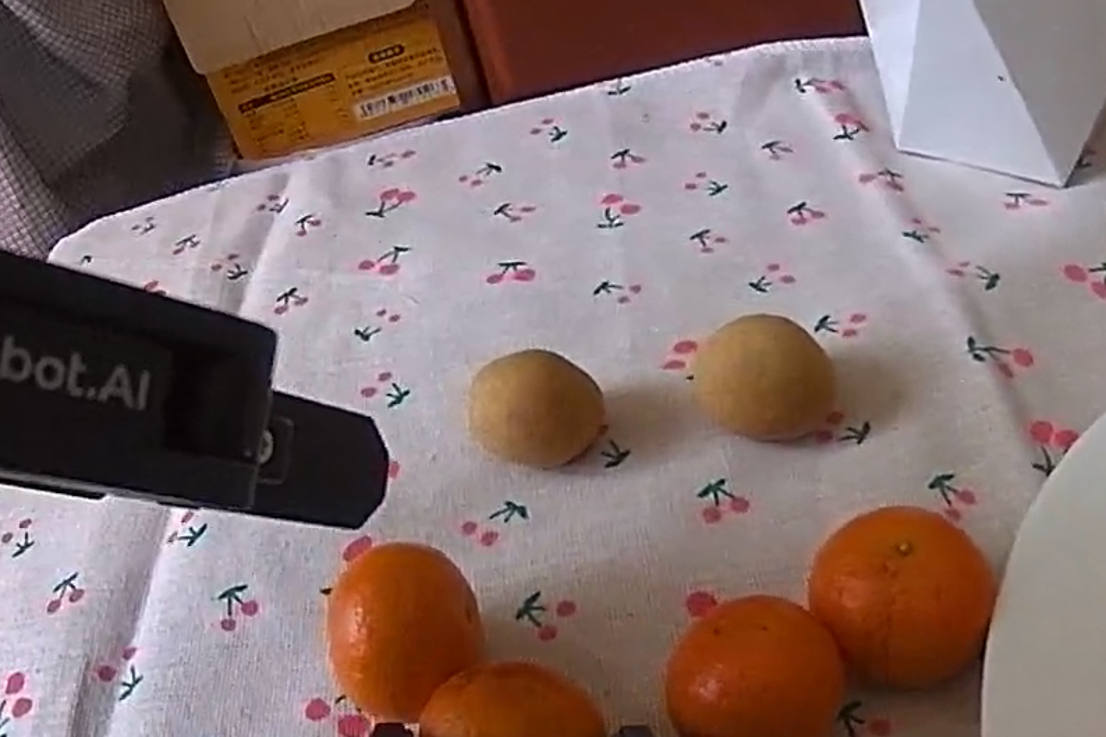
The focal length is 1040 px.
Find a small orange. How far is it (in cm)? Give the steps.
Location: (755, 679)
Opposite edges: (672, 651), (838, 709)
Size in pixels = √((838 − 672)² + (709 − 651)²) = 176 px
Actual size ≈ 2.8 cm
Depth = focal length × actual size / size in pixels = 1040 × 2.8 / 176 = 16.5 cm
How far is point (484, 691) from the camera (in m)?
0.141
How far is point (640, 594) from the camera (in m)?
0.199
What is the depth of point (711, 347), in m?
0.214
